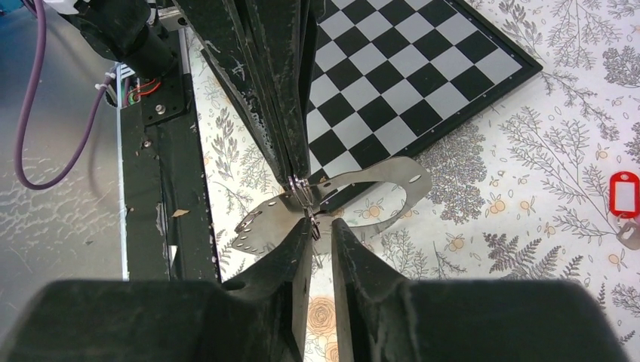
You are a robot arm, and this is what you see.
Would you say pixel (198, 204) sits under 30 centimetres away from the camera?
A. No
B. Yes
A
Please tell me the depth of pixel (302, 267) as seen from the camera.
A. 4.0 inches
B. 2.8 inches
A
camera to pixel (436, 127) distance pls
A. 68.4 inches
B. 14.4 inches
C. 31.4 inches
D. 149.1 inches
B
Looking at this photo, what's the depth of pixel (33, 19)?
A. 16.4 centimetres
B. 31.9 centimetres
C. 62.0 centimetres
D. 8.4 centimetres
C
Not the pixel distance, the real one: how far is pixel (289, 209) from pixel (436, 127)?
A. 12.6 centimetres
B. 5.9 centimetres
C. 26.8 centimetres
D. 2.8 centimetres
C
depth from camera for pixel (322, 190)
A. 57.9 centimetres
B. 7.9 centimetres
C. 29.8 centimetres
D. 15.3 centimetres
D
